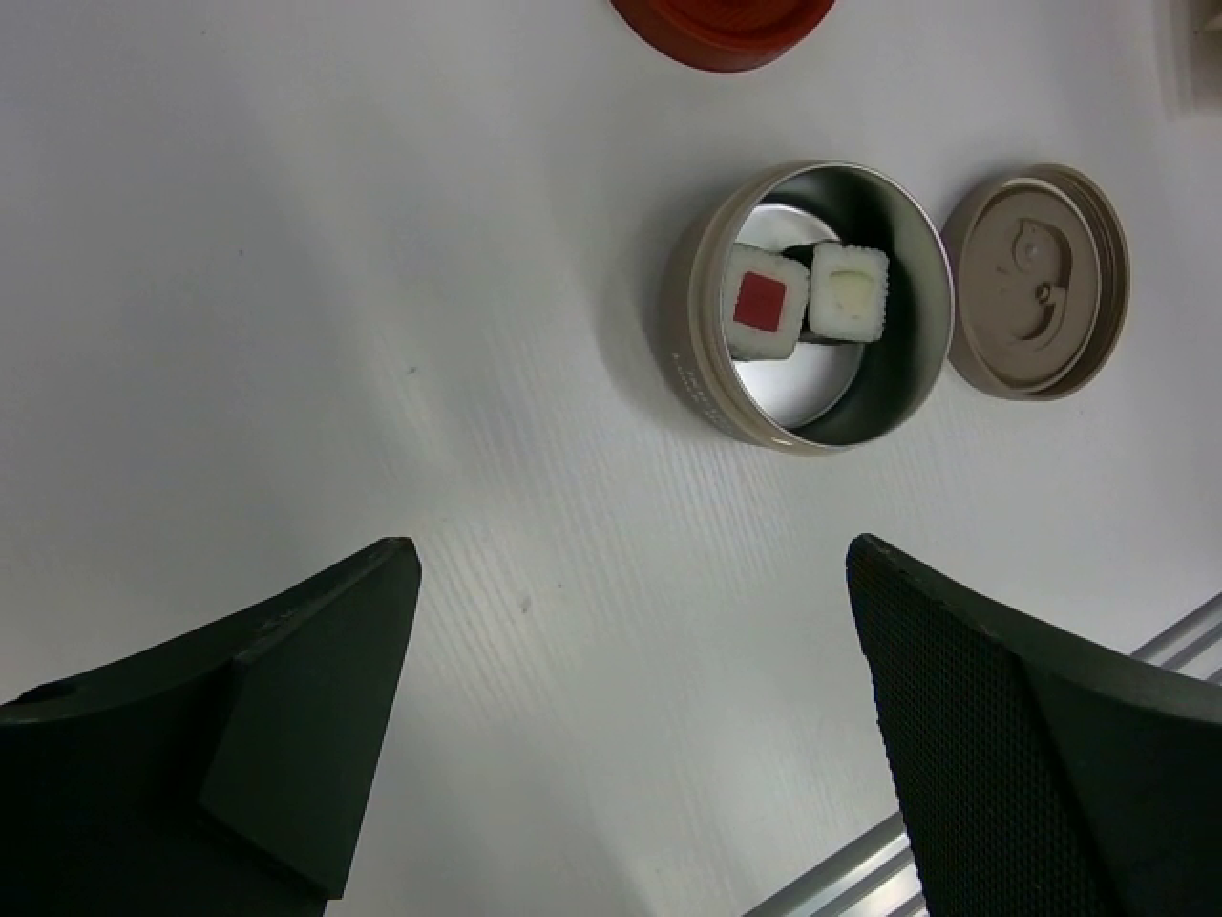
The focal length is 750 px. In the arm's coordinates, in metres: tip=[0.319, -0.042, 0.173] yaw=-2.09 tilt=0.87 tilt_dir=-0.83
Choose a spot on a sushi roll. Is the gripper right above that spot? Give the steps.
Sushi roll: at (766, 297)
Where the gripper would land: (495, 488)
Gap right in the picture ≈ 0.104 m
Gap up in the picture ≈ 0.076 m
Picture right, in the arm's axes = (cos(yaw), sin(yaw)) = (cos(-2.09), sin(-2.09)) = (-0.496, -0.868)
Picture up, in the arm's axes = (-sin(yaw), cos(yaw)) = (0.868, -0.496)
Move = gap right × picture right + gap up × picture up = 0.104 × (-0.496, -0.868) + 0.076 × (0.868, -0.496) = (0.014, -0.128) m
New position = tip + move = (0.319, -0.042) + (0.014, -0.128) = (0.333, -0.170) m
Length of the move = √(0.014² + (-0.128)²) = 0.129 m
Lined up (within 0.02 m)? 0.129 ≥ 0.02, so no
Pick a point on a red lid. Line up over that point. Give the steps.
Red lid: at (728, 37)
Where the gripper would land: (495, 488)
Gap right in the picture ≈ 0.093 m
Gap up in the picture ≈ 0.181 m
Picture right, in the arm's axes = (cos(yaw), sin(yaw)) = (cos(-2.09), sin(-2.09)) = (-0.496, -0.868)
Picture up, in the arm's axes = (-sin(yaw), cos(yaw)) = (0.868, -0.496)
Move = gap right × picture right + gap up × picture up = 0.093 × (-0.496, -0.868) + 0.181 × (0.868, -0.496) = (0.111, -0.170) m
New position = tip + move = (0.319, -0.042) + (0.111, -0.170) = (0.430, -0.212) m
Length of the move = √(0.111² + (-0.170)²) = 0.203 m
Already lined up (within 0.02 m)? 0.203 ≥ 0.02, so no
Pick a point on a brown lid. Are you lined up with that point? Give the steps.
Brown lid: at (1037, 249)
Where the gripper would land: (495, 488)
Gap right in the picture ≈ 0.279 m
Gap up in the picture ≈ 0.113 m
Picture right, in the arm's axes = (cos(yaw), sin(yaw)) = (cos(-2.09), sin(-2.09)) = (-0.496, -0.868)
Picture up, in the arm's axes = (-sin(yaw), cos(yaw)) = (0.868, -0.496)
Move = gap right × picture right + gap up × picture up = 0.279 × (-0.496, -0.868) + 0.113 × (0.868, -0.496) = (-0.040, -0.298) m
New position = tip + move = (0.319, -0.042) + (-0.040, -0.298) = (0.279, -0.340) m
Length of the move = √((-0.040)² + (-0.298)²) = 0.301 m
Lined up (within 0.02 m)? 0.301 ≥ 0.02, so no
